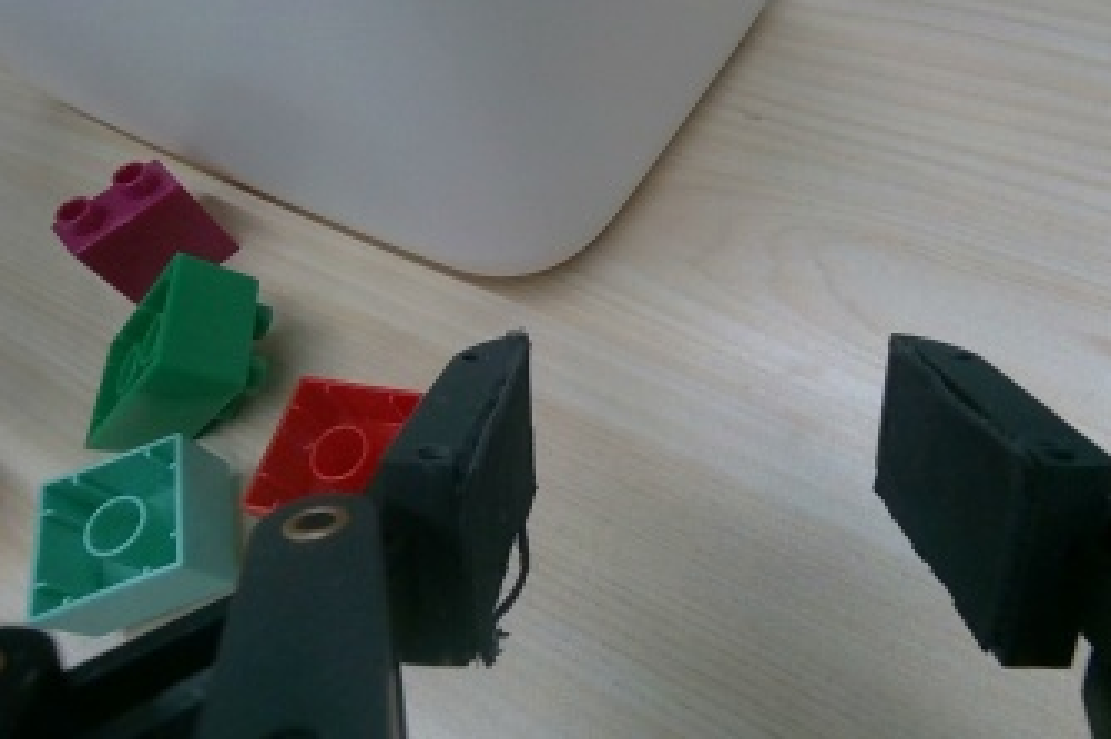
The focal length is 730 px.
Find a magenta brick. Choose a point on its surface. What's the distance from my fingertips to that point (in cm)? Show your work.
Where the fingertips would meet: at (701, 381), depth ~ 11.2 cm
Magenta brick: at (138, 224), depth ~ 19.2 cm
Forward = object depth - fingertip depth = 19.2 - 11.2 = 8.0 cm
Right of the fingertips ~ -14.4 cm
Down from the fingertips ~ -3.7 cm
Total distance = sqrt(forward**2 + right**2 + down**2) = sqrt(8.0**2 + (-14.4)**2 + (-3.7)**2) = 16.9 cm
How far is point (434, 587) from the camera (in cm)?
7.2
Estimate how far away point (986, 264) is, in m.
0.19
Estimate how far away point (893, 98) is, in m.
0.22
